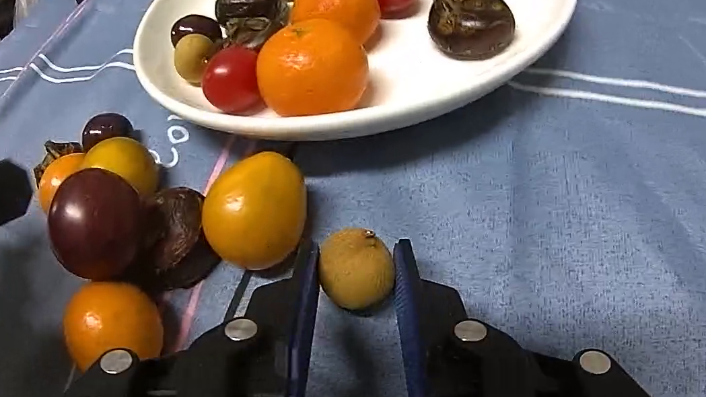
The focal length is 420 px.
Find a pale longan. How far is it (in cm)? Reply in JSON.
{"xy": [356, 270], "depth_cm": 11.2}
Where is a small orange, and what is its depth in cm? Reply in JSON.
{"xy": [112, 326], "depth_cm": 10.8}
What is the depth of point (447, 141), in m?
0.167
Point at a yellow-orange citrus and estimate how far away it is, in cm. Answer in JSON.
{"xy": [255, 211], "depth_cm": 12.7}
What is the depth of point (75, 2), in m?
0.414
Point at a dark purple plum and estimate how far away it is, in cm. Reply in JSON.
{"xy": [95, 225], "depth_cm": 11.3}
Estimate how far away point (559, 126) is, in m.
0.161
